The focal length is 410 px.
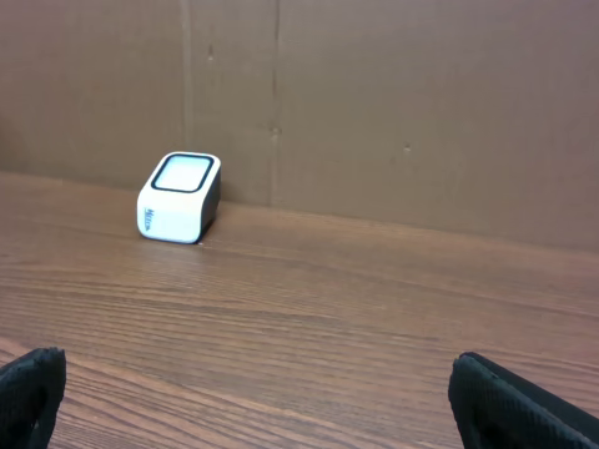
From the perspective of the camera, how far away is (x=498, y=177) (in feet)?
1.867

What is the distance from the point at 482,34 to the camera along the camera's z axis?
506 millimetres

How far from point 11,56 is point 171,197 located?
43.7 cm

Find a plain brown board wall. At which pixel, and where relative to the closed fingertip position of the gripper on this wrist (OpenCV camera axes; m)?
[426,101], offset (0.174, -0.195, 0.452)

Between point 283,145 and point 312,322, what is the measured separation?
0.989 ft

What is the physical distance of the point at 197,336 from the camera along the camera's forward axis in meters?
0.366

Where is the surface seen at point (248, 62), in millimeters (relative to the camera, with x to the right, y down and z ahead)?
(-73, -230, 570)

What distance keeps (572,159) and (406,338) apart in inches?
13.57

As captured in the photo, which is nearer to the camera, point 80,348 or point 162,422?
point 162,422

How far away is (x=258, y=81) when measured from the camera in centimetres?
57.8

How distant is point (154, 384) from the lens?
1.020ft

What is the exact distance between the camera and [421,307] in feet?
1.434

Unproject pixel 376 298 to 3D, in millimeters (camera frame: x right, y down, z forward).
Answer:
(81, 80, 444)

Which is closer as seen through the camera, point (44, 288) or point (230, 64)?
point (44, 288)

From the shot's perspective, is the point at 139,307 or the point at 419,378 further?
the point at 139,307

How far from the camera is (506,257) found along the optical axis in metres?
0.551

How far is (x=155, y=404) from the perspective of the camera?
0.967ft

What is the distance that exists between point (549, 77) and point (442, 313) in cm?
31.7
